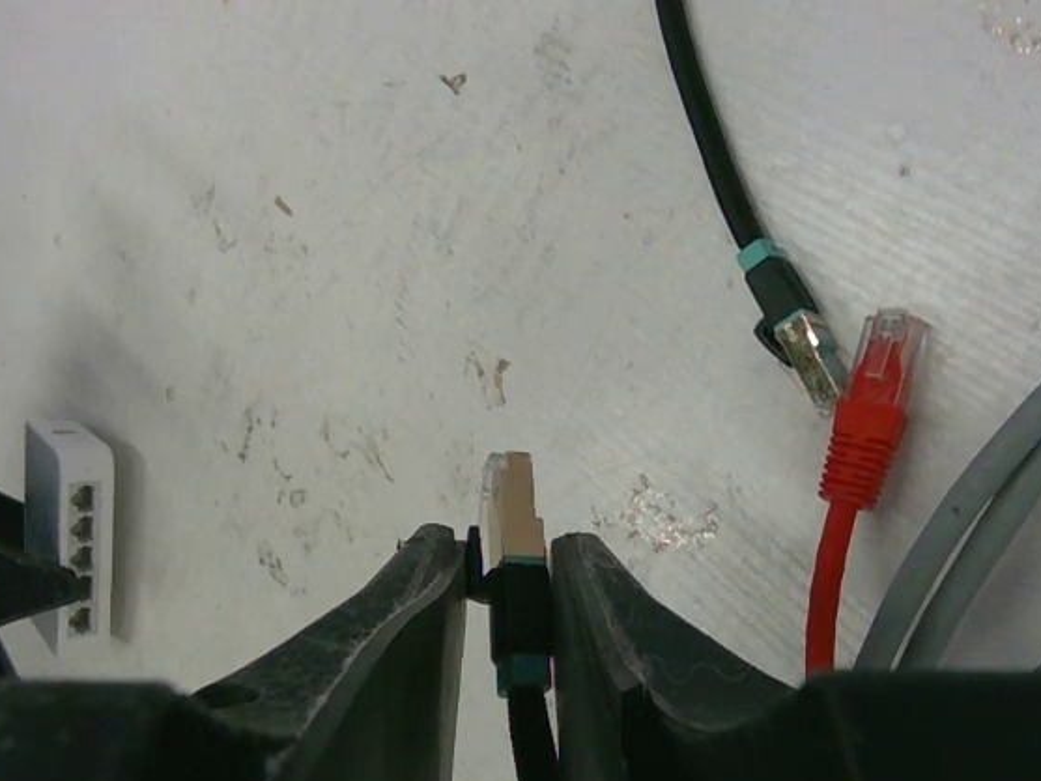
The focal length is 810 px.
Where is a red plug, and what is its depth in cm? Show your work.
Pixel: (873, 410)
Opposite edges: (805, 633), (903, 311)
Apparent size = √((903 − 805)² + (633 − 311)²) = 337 px
Actual size ≈ 7.4 cm
Depth = focal length × actual size / apparent size = 810 × 7.4 / 337 = 17.8 cm
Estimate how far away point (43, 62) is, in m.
0.43
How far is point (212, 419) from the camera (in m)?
0.35
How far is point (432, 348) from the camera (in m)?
0.27
